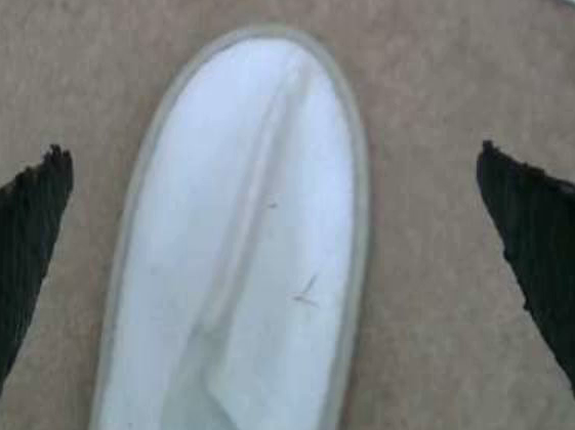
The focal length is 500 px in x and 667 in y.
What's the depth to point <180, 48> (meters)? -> 0.272
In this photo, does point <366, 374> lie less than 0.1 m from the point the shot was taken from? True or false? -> False.
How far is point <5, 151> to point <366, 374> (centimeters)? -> 20.0
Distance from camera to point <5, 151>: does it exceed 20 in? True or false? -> False.
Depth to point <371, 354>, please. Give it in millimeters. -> 232
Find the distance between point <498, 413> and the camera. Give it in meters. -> 0.227
